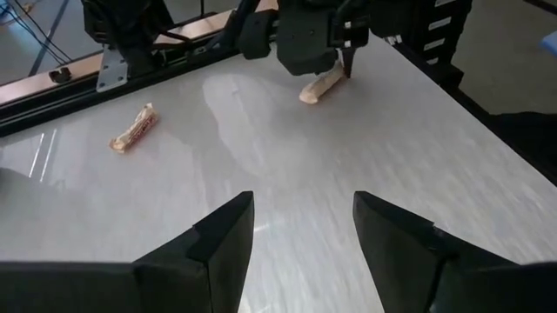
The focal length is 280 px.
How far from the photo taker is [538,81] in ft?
3.978

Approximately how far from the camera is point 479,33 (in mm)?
1486

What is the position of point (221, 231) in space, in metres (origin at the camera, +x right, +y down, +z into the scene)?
(-0.015, 0.018, 0.072)

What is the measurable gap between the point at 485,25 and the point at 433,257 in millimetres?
1963

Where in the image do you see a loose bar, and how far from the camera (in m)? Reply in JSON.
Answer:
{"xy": [131, 129], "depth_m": 0.371}

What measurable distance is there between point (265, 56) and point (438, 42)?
1.326 ft

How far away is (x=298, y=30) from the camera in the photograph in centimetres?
25.0

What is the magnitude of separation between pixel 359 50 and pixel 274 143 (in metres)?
0.193

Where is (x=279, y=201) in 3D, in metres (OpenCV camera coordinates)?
(-0.001, 0.042, 0.281)

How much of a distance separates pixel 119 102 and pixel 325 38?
1.157 feet

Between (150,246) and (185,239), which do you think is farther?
(150,246)

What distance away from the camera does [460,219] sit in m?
0.237

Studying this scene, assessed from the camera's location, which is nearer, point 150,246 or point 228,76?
point 150,246

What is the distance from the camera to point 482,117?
11.78 inches

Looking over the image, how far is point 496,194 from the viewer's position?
0.798ft

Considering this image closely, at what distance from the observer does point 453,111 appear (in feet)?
0.996

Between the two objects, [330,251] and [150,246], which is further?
[150,246]

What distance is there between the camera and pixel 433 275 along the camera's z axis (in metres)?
0.060
